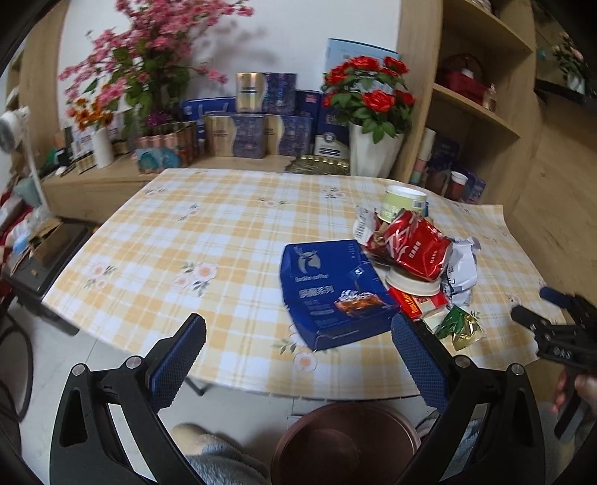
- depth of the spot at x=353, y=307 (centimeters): 27
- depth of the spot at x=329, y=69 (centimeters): 66
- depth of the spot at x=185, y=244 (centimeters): 37
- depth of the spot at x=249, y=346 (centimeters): 25
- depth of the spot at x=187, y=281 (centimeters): 31
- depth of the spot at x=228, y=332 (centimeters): 26
